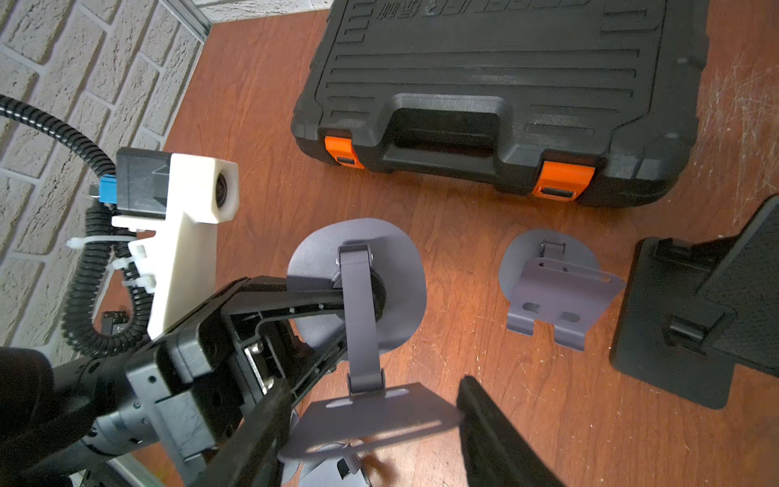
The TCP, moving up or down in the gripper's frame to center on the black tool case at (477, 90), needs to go 9.0 centimetres up.
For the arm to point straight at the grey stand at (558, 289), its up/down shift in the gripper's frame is 3.5 centimetres down.
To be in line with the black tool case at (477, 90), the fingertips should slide 9.2 centimetres to the right.
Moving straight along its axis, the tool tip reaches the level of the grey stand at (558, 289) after 10.6 centimetres.
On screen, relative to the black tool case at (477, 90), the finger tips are lower.
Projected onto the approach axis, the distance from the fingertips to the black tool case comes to 22.3 centimetres.
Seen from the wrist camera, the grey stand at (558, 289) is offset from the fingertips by 13.5 centimetres to the right.
